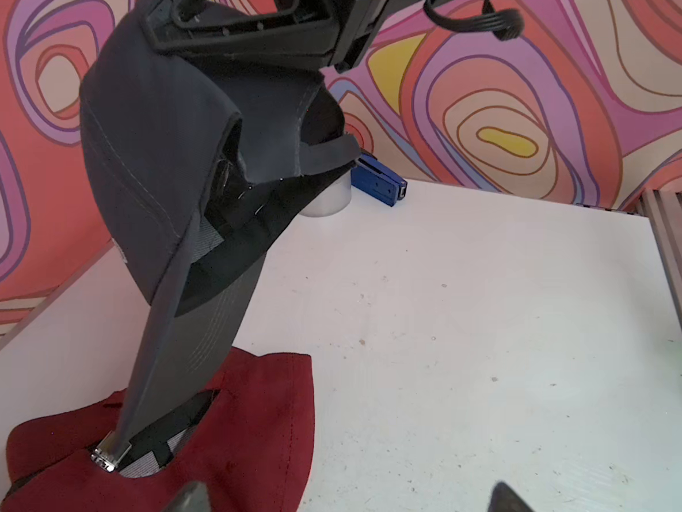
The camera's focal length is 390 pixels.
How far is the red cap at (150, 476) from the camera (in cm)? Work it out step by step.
Physical size ≈ 21.3 cm
Edges: (7, 462), (302, 491)
Size in the image = √((302 - 7)² + (491 - 462)²) = 296 px
Depth = focal length · physical size / size in the image = 390 · 21.3 / 296 = 28.1 cm
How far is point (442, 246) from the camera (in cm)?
51.6
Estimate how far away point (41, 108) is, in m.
0.466
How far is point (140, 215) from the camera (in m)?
0.185
